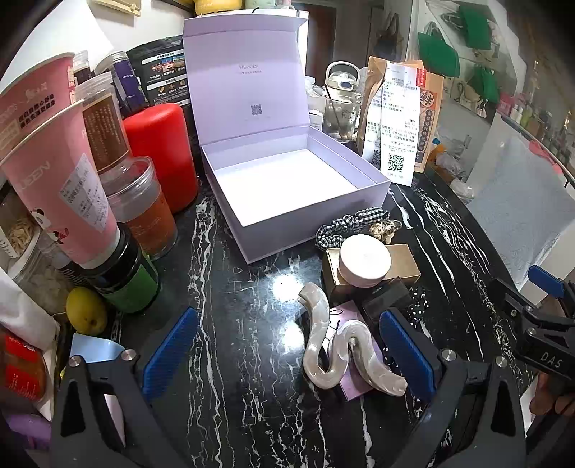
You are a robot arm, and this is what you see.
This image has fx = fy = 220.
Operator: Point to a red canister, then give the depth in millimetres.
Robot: (162, 151), 228 mm
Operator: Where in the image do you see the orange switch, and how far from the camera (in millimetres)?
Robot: No orange switch visible
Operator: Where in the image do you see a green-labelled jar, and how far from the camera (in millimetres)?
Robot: (129, 277), 172 mm
